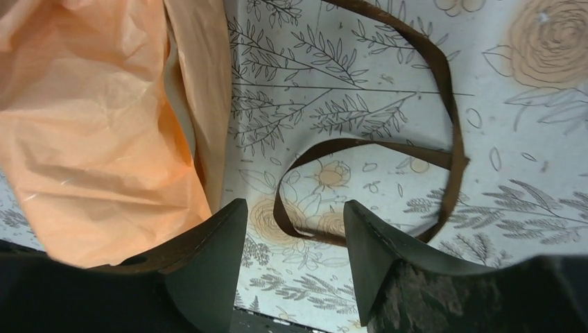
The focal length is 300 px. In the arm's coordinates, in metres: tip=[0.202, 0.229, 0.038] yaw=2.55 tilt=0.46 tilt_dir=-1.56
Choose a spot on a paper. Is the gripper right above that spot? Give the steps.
Paper: pixel (96, 162)
Where the gripper would land: (310, 174)
Offset right in the image ≈ -0.087 m
Offset up in the image ≈ 0.026 m
Image right, in the arm's axes = (cos(yaw), sin(yaw)) = (cos(2.55), sin(2.55)) = (-0.830, 0.558)
Image up, in the arm's axes = (-sin(yaw), cos(yaw)) = (-0.558, -0.830)
Move = offset right × image right + offset up × image up = -0.087 × (-0.830, 0.558) + 0.026 × (-0.558, -0.830) = (0.058, -0.070) m
Goal = tip + move = (0.202, 0.229) + (0.058, -0.070) = (0.260, 0.159) m
Length of the move = √(0.058² + (-0.070)²) = 0.091 m
Lined up (within 0.02 m)? 0.091 ≥ 0.02, so no
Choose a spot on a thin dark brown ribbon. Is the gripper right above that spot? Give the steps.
Thin dark brown ribbon: pixel (452, 161)
Where the gripper would land: (310, 174)
Offset right in the image ≈ 0.073 m
Offset up in the image ≈ 0.018 m
Image right, in the arm's axes = (cos(yaw), sin(yaw)) = (cos(2.55), sin(2.55)) = (-0.830, 0.558)
Image up, in the arm's axes = (-sin(yaw), cos(yaw)) = (-0.558, -0.830)
Move = offset right × image right + offset up × image up = 0.073 × (-0.830, 0.558) + 0.018 × (-0.558, -0.830) = (-0.071, 0.026) m
Goal = tip + move = (0.202, 0.229) + (-0.071, 0.026) = (0.131, 0.255) m
Length of the move = √((-0.071)² + 0.026²) = 0.076 m
Lined up (within 0.02 m)? 0.076 ≥ 0.02, so no
